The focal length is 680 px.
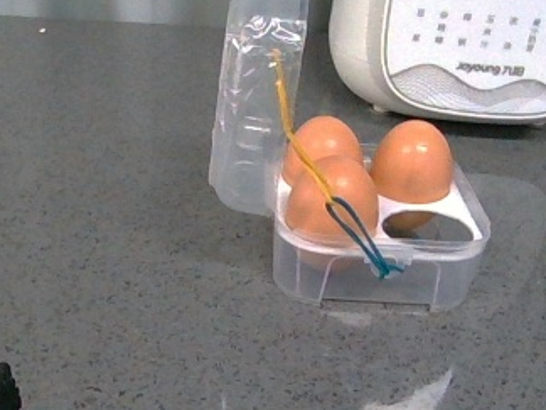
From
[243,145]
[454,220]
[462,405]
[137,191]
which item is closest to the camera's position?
[462,405]

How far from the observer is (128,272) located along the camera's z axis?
326 millimetres

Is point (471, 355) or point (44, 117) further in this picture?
point (44, 117)

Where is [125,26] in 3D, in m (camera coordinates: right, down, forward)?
(-0.159, -0.191, 0.727)

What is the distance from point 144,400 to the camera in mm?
252

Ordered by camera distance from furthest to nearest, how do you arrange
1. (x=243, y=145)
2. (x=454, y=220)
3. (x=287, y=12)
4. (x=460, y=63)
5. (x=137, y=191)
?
1. (x=460, y=63)
2. (x=137, y=191)
3. (x=454, y=220)
4. (x=243, y=145)
5. (x=287, y=12)

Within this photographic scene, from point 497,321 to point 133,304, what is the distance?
0.556 ft

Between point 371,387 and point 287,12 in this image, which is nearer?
point 371,387

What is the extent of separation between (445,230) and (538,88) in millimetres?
194

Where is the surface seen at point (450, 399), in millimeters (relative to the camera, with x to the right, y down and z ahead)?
(71, 78, 269)

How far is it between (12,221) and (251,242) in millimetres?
131

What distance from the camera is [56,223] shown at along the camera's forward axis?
0.36 meters

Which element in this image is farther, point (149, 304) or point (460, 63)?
point (460, 63)

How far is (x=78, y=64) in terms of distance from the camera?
604 millimetres

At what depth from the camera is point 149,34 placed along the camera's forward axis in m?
0.70

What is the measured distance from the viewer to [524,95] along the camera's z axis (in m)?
0.48

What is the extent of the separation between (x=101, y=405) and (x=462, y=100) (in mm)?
342

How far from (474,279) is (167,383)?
6.00 inches

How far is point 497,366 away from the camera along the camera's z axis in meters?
0.29

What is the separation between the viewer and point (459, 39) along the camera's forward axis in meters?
0.47

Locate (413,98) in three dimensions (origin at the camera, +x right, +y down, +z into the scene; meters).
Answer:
(0.099, -0.074, 0.487)

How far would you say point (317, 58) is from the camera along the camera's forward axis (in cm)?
66.8

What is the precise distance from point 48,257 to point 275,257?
115 millimetres
